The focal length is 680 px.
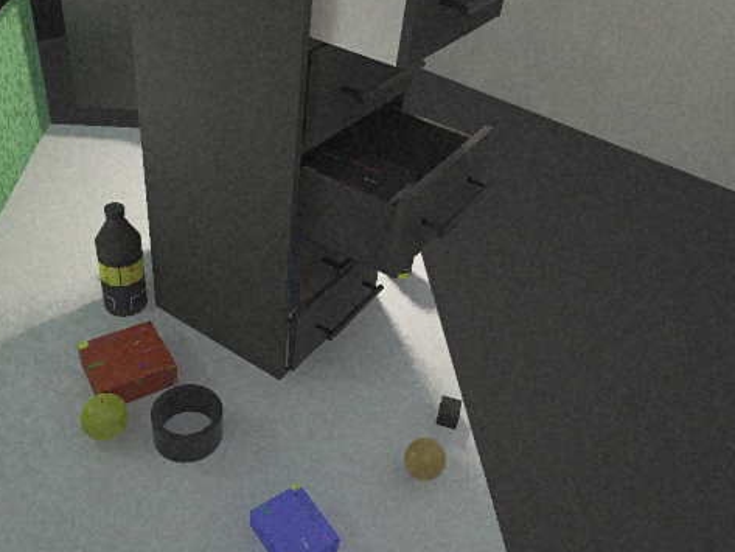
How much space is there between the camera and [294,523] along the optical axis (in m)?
0.82

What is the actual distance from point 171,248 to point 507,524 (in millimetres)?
1069

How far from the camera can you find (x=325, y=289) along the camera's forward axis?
1.01 meters

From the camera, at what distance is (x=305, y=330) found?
1006mm

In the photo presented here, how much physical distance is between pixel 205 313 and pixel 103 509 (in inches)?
12.79

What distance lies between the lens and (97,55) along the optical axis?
1343 millimetres

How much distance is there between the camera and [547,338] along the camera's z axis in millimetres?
2140

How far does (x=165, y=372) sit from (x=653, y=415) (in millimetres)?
1485

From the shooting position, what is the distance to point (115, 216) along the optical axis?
99.3cm

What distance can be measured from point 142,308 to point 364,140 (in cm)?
45.8

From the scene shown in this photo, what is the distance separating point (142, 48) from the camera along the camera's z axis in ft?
2.74

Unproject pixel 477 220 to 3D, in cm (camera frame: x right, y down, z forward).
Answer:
(42.2, -21.5, 261.0)

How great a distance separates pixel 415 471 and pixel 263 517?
0.682ft

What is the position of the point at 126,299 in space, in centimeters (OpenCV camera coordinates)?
(-38.7, 3.8, 107.2)

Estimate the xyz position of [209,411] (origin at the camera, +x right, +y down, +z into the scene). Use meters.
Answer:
(-0.224, 0.191, 0.954)

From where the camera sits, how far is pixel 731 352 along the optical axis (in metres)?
2.20

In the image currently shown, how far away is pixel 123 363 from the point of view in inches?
37.94
